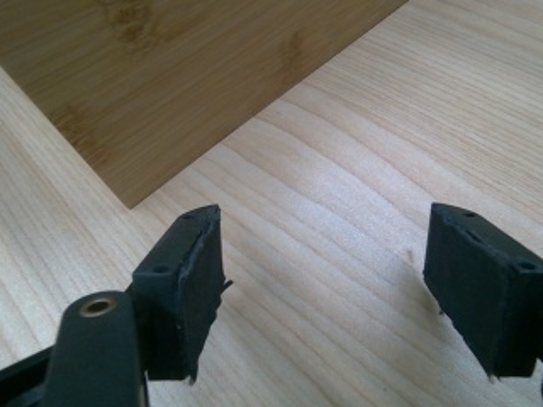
> Depth-wise, which is further back, point [50, 233] or point [321, 53]?
point [321, 53]
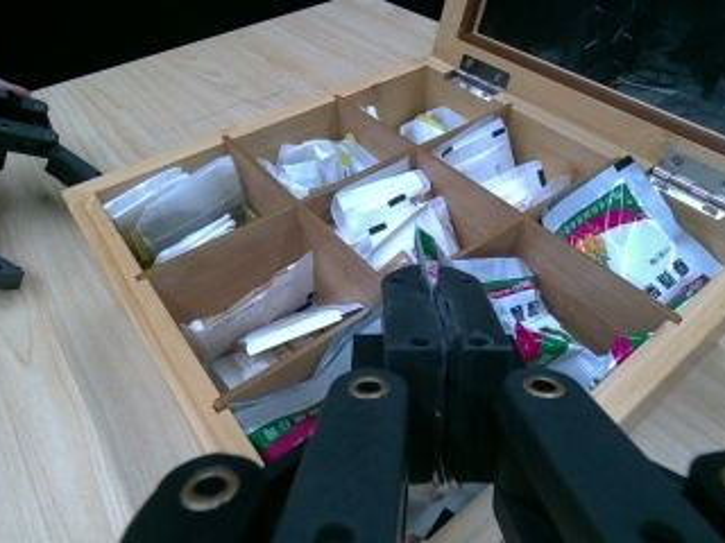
> Depth-wise, which is further back, point [547, 392] or point [655, 37]?
point [655, 37]
